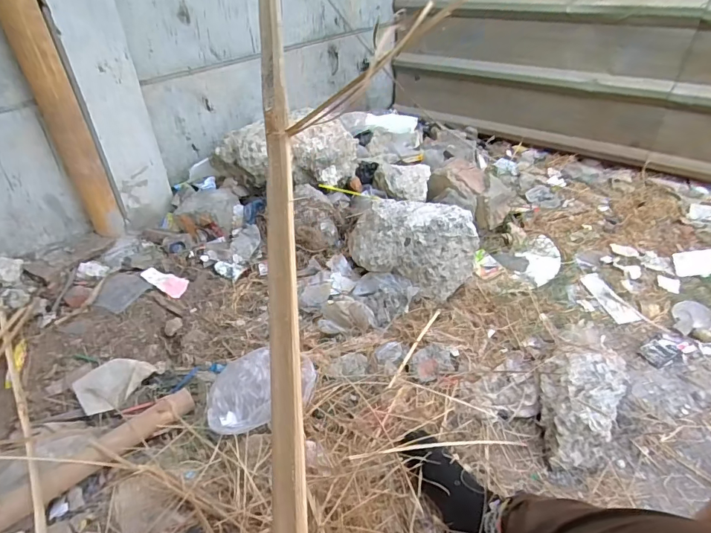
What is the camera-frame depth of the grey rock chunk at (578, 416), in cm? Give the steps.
Opposite edges: (583, 349), (583, 469)
Physical size across the view ≈ 25.1 cm
Size in pixels = 469 − 349 = 120 px
Focal length ≈ 430 px
Depth = focal length × physical size / size in pixels = 430 × 25.1 / 120 = 89.9 cm
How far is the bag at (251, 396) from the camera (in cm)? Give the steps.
Opposite edges: (206, 416), (312, 363)
Physical size across the view ≈ 23.7 cm
Size in pixels = √((312 − 206)² + (416 − 363)²) = 119 px
Depth = focal length × physical size / size in pixels = 430 × 23.7 / 119 = 85.6 cm
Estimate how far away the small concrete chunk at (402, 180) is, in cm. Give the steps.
Opposite edges: (373, 180), (428, 180)
Physical size across the view ≈ 18.5 cm
Size in pixels = 428 − 373 = 55 px
Depth = focal length × physical size / size in pixels = 430 × 18.5 / 55 = 144.6 cm
